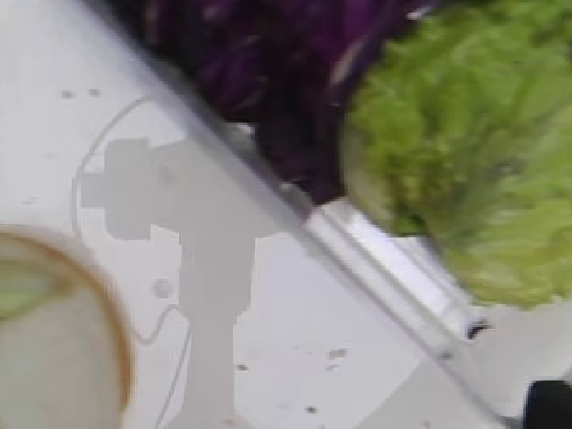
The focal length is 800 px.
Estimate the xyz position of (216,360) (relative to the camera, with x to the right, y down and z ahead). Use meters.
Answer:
(-0.023, 0.047, 0.258)

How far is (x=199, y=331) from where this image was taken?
256 mm

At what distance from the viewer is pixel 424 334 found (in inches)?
10.30

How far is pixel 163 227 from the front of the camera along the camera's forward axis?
9.78 inches

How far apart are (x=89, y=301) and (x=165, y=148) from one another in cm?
5.1

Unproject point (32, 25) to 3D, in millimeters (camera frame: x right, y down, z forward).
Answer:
(-75, -56, 235)

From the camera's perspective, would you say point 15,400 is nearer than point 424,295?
Yes

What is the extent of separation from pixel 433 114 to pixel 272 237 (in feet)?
0.21

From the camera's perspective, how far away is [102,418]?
0.798ft

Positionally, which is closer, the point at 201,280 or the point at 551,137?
the point at 551,137

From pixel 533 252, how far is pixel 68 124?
142 mm

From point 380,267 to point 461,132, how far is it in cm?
5.3

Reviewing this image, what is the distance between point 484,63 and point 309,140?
51 mm

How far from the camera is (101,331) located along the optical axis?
0.783 feet

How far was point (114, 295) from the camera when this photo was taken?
0.25 m

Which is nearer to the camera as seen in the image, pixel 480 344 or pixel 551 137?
pixel 551 137

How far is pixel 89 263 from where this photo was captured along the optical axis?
0.25 meters

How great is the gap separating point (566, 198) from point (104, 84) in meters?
0.14

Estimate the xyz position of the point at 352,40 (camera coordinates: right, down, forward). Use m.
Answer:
(0.018, -0.048, 0.225)

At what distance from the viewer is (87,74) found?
23.9 cm

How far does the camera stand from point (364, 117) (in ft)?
0.75
